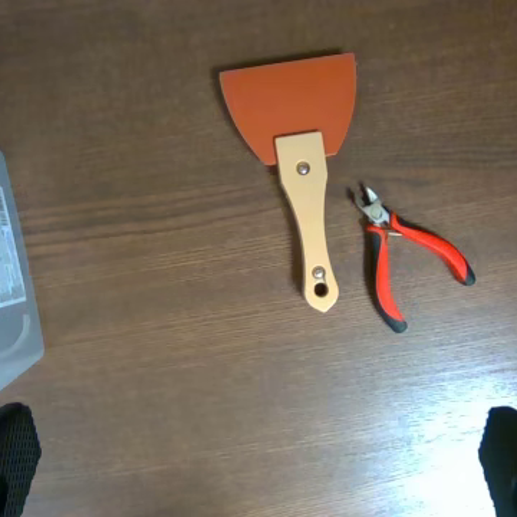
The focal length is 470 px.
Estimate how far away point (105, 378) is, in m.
0.354
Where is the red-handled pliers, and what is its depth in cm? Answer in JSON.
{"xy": [388, 223], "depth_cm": 34.6}
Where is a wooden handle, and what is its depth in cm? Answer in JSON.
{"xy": [302, 151], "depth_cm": 33.6}
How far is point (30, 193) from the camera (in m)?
0.349
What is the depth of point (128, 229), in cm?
35.1
